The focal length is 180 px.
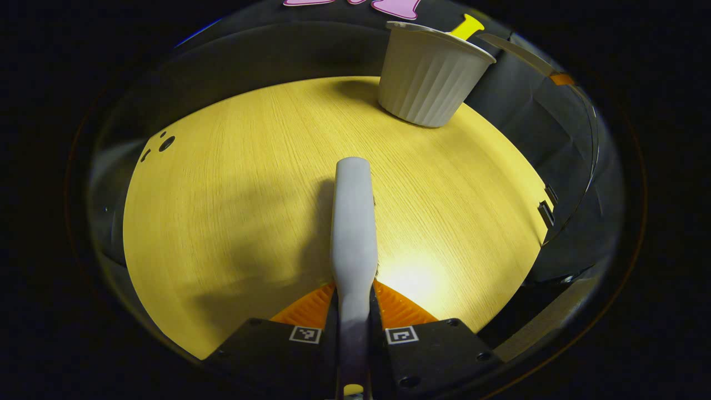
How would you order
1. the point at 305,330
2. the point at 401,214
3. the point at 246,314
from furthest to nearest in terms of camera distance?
the point at 401,214 > the point at 246,314 > the point at 305,330

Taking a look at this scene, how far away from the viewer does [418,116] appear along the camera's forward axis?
275 millimetres

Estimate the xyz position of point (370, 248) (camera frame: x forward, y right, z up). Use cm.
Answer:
(11.9, 1.1, -3.5)

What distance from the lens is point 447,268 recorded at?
17.9 centimetres

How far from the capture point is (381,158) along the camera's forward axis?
239 mm

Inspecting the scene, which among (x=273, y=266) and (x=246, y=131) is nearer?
(x=273, y=266)

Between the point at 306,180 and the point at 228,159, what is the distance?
128mm

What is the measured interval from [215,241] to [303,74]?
43.6 centimetres

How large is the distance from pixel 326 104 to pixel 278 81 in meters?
0.18

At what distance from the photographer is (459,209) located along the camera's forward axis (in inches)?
8.77

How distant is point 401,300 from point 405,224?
4.38 inches

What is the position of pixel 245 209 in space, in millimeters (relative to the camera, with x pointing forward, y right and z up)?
(173, -122, -8)

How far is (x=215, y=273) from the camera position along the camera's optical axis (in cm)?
13.4

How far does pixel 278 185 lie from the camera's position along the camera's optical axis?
19.4 centimetres

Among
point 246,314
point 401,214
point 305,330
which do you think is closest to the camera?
point 305,330

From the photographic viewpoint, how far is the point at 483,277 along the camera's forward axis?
17.9 centimetres

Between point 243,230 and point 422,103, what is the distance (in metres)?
0.34

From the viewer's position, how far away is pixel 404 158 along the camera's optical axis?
248mm

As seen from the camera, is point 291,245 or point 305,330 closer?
point 305,330

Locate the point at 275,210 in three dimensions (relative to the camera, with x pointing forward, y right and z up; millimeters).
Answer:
(180, -86, -9)

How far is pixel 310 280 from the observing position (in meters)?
0.15

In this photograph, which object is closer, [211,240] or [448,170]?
[211,240]

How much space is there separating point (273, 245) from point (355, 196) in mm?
102
